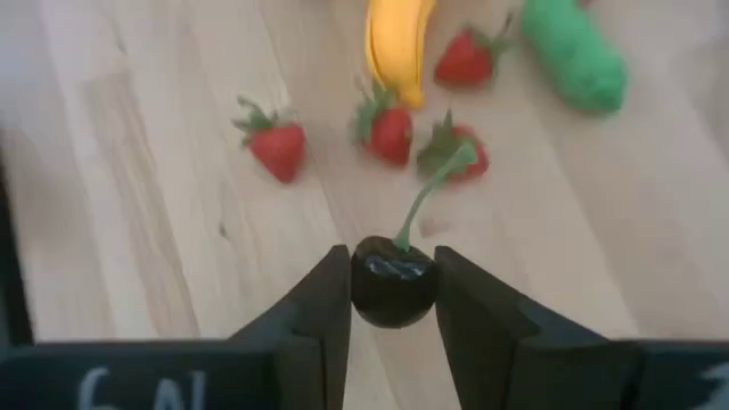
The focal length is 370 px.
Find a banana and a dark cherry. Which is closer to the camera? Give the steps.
Banana: pixel (395, 67), depth ~ 21.6 cm
Dark cherry: pixel (395, 275), depth ~ 9.6 cm
Comparison: 9.6 < 21.6
Closer: dark cherry
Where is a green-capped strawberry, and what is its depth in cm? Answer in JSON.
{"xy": [451, 136], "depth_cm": 20.9}
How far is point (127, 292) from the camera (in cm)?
22.4
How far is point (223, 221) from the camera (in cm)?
22.8
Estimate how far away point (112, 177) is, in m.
0.237
